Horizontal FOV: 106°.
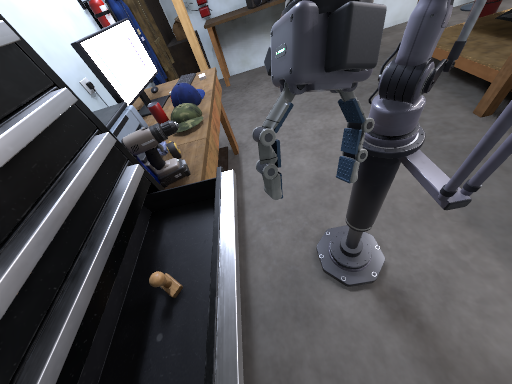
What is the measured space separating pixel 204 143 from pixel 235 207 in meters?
0.565

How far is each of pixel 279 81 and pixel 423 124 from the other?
7.324ft

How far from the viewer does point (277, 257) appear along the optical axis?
1.307 meters

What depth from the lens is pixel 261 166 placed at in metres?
0.187

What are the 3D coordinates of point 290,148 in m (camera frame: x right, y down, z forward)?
(0.352, -0.444, 1.975)

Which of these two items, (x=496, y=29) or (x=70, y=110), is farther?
(x=496, y=29)

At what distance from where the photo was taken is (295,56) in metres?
0.142

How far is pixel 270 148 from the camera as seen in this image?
6.92 inches

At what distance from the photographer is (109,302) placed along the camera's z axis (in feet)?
1.462

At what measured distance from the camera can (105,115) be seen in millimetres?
971

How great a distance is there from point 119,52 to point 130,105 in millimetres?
333

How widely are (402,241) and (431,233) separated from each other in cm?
17.6

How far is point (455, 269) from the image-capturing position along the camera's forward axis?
1.039 metres

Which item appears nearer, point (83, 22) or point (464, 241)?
point (464, 241)

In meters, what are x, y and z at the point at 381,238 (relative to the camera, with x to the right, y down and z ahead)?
(0.795, 0.295, 1.226)

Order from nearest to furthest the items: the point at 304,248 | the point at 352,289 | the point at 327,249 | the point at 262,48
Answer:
the point at 352,289 < the point at 327,249 < the point at 304,248 < the point at 262,48

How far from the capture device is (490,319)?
893mm

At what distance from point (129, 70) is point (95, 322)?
4.385 ft

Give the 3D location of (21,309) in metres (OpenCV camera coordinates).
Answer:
(-0.309, 0.155, 0.255)

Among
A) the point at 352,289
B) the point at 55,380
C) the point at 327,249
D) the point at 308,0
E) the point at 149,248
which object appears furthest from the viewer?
the point at 327,249

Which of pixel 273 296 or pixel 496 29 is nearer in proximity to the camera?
pixel 273 296

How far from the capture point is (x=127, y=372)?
0.386 meters

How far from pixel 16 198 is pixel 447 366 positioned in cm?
149.4
